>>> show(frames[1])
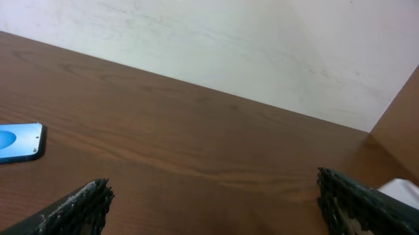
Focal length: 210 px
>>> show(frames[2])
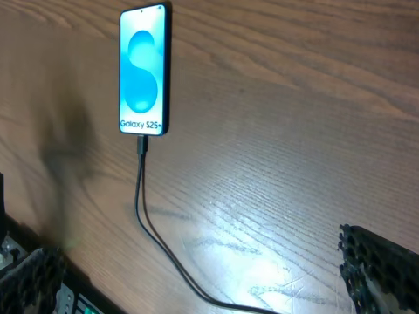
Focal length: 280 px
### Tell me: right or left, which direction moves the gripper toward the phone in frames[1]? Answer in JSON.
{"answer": "left"}

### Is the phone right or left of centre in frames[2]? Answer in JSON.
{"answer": "left"}

